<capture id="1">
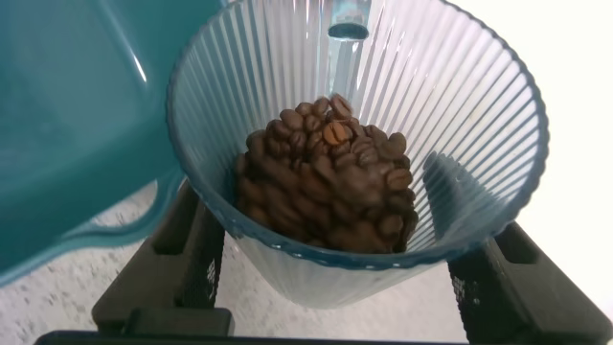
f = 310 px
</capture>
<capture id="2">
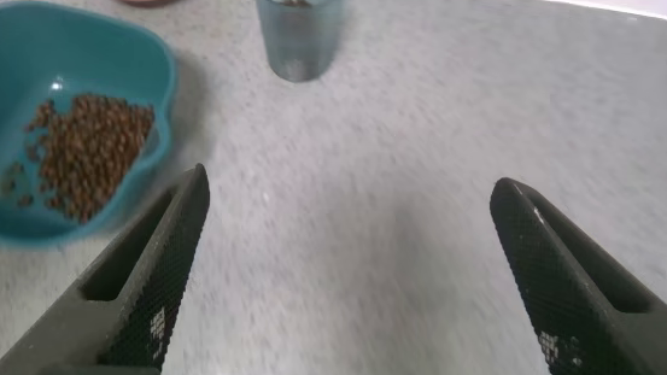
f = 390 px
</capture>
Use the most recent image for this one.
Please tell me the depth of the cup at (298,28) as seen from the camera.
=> 35.5 cm
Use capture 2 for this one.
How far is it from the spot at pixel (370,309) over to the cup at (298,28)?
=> 25.9 cm
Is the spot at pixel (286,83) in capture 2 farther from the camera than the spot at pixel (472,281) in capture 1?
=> yes
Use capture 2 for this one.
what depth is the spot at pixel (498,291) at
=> 36.3 cm
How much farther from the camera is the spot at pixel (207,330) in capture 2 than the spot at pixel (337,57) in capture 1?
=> 19.2 cm
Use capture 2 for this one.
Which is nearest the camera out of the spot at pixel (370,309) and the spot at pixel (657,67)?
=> the spot at pixel (370,309)
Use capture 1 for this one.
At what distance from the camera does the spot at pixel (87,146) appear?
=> 19.7 cm
